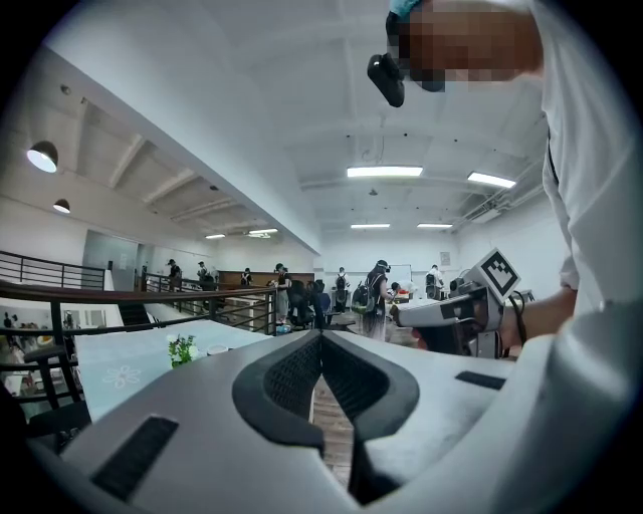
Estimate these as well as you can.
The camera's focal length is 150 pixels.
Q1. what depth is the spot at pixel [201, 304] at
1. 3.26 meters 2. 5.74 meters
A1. 1

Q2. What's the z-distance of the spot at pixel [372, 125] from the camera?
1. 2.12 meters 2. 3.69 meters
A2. 1

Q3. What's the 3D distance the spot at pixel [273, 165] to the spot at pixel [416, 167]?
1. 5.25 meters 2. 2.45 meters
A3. 2

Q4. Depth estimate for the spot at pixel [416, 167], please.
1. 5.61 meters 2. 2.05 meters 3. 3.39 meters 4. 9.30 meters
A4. 2

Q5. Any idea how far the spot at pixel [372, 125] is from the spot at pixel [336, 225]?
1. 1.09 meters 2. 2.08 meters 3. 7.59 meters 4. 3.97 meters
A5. 4

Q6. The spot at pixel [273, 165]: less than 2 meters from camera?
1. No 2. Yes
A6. 1

